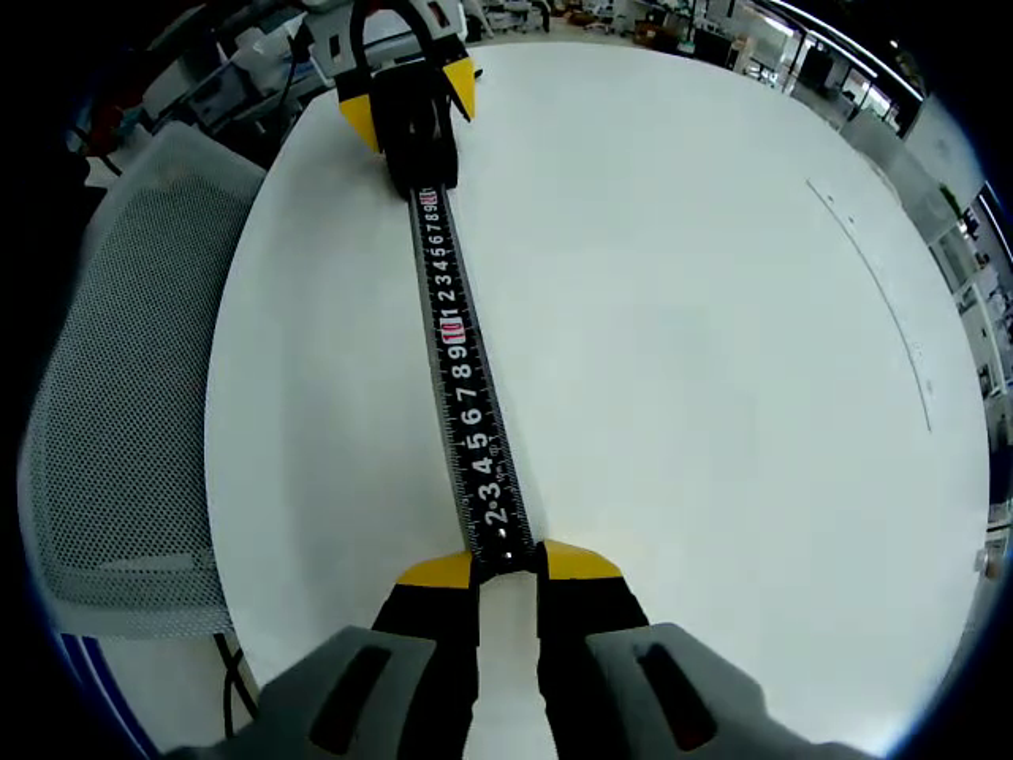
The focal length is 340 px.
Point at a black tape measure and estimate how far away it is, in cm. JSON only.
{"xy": [483, 475], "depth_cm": 12.3}
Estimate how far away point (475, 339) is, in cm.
14.4
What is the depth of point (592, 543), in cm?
12.6
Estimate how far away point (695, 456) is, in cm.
13.4
